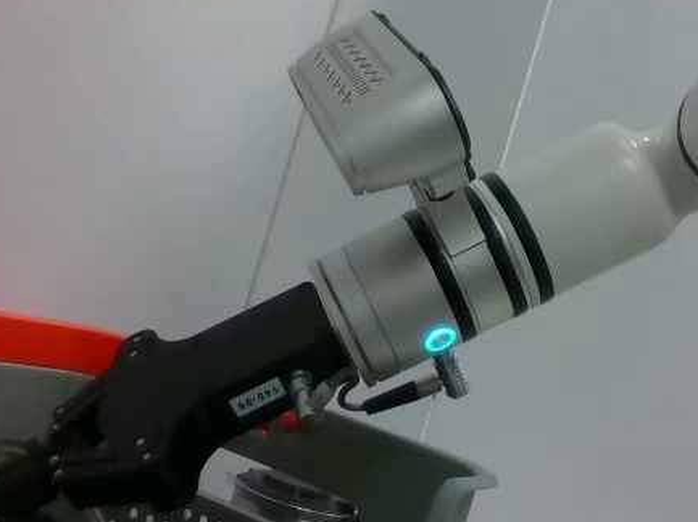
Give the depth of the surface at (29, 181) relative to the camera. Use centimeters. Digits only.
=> 51.8
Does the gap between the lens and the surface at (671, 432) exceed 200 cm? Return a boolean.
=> false
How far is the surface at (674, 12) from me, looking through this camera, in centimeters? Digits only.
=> 99.6
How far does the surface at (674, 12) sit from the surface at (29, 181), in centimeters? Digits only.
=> 72.0
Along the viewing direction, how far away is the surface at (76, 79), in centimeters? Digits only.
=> 52.9
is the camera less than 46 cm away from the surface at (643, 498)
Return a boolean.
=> false
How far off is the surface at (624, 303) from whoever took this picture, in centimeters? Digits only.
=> 97.6
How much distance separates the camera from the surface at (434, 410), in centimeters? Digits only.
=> 104.5
